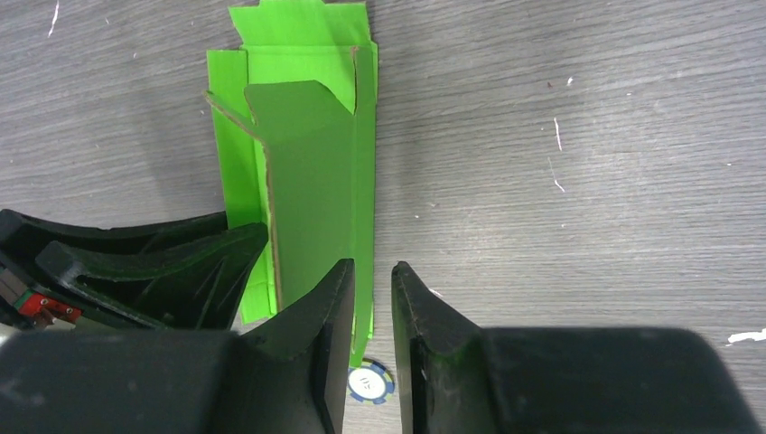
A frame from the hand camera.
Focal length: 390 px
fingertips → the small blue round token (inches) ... 6.4
